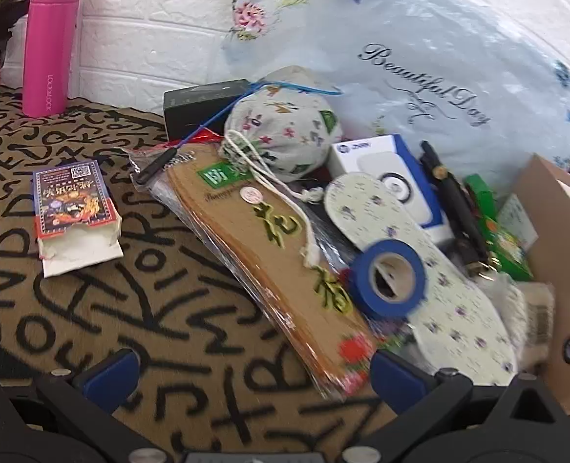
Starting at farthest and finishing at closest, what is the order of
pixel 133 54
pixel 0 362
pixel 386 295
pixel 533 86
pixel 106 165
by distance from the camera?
pixel 133 54
pixel 533 86
pixel 106 165
pixel 386 295
pixel 0 362

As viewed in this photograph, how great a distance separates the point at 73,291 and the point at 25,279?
38mm

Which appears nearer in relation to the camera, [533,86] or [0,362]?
[0,362]

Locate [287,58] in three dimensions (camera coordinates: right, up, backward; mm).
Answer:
(6, 198, -381)

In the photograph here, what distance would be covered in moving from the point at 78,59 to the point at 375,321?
483 millimetres

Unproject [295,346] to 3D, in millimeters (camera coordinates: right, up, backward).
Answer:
(7, -68, -209)

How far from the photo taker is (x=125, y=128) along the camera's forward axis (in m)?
0.377

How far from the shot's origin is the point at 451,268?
0.273m

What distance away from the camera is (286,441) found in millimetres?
175

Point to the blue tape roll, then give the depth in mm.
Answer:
(388,279), 267 mm

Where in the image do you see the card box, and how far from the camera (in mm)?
[75,217], 226 mm

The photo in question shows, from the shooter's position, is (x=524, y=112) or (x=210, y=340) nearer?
(x=210, y=340)

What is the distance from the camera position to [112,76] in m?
0.416

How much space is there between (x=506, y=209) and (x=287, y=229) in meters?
0.311

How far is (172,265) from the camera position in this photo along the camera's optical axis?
0.801 ft

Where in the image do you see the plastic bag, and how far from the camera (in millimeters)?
(430, 75), 363 millimeters

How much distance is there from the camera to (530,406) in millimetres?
72

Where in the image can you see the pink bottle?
(50, 43)

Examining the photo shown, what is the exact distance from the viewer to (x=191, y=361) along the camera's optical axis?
196 mm

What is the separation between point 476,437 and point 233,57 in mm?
425

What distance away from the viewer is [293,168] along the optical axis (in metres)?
0.290

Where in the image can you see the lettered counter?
(14, 324)
